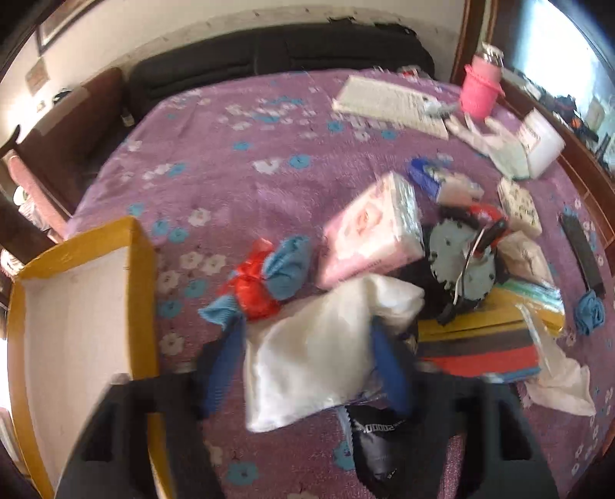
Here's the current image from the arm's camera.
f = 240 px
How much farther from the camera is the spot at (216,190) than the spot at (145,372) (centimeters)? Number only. 10.7
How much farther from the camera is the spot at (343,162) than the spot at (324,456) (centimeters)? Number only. 12.4
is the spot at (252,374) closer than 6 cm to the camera No.
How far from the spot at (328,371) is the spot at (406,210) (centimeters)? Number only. 9.2
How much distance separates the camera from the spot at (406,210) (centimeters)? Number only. 11.8
